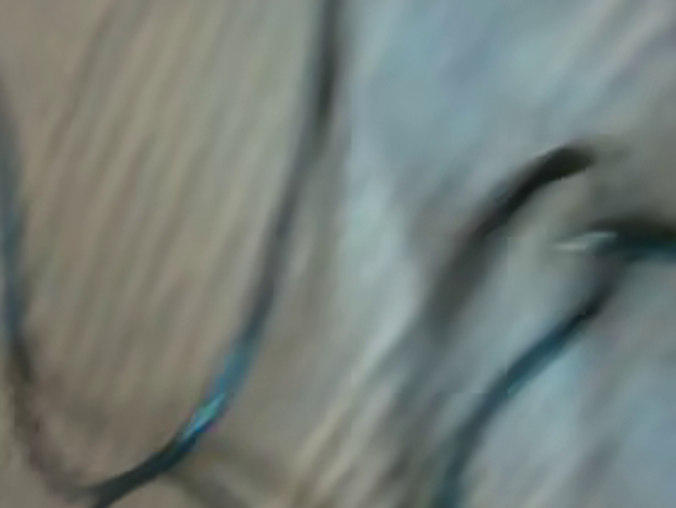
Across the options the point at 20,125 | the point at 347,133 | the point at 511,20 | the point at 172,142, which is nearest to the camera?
the point at 511,20

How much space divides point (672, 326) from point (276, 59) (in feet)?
0.417

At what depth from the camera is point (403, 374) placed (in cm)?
22.7

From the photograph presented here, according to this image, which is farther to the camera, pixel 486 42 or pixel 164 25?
pixel 164 25

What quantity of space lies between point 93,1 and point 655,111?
0.167 m

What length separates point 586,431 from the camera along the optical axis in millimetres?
211

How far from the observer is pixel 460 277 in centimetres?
21.6

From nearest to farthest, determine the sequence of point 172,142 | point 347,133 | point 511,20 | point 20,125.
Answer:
point 511,20 → point 347,133 → point 172,142 → point 20,125

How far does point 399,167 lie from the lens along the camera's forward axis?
216mm

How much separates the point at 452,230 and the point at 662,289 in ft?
0.180

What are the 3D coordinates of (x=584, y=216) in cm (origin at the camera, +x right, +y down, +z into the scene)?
(6.3, -1.0, 20.1)

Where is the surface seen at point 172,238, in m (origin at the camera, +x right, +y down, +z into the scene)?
(-0.051, -0.005, 0.247)

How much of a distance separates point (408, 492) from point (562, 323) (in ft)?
0.225

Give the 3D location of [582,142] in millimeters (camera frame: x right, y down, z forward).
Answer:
(61, -28, 197)

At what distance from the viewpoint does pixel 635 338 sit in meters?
0.202

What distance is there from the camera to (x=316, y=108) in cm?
22.1

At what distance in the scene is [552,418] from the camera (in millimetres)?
214

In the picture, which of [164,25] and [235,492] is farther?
[235,492]

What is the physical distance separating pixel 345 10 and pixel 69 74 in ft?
0.315

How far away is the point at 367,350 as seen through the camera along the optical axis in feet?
0.754

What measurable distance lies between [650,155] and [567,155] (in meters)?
0.020

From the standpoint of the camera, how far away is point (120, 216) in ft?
0.830

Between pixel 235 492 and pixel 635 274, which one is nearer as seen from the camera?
pixel 635 274
